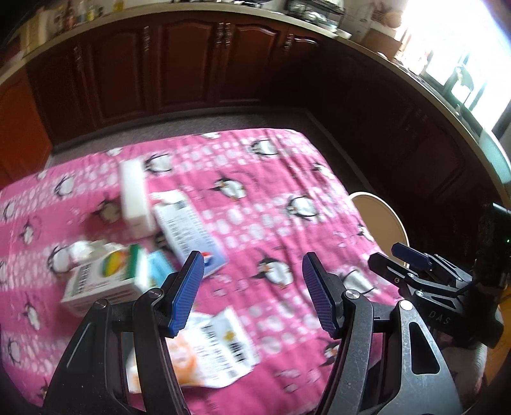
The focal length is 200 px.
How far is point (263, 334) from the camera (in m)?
0.19
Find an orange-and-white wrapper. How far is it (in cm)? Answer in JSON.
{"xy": [208, 351], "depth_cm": 15.4}
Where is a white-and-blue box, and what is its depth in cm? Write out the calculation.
Location: (188, 232)
Opposite edges: (167, 243), (201, 220)
Size in the image = √((201 - 167)² + (243 - 220)²) = 41 px
Physical size ≈ 4.9 cm
Distance = focal length · physical size / size in the image = 200 · 4.9 / 41 = 23.9 cm
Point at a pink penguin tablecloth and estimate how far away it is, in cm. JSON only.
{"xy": [271, 198], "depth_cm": 29.9}
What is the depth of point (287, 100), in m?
1.35
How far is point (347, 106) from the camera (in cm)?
110.4
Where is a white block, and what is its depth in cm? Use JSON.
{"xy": [134, 194], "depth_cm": 19.1}
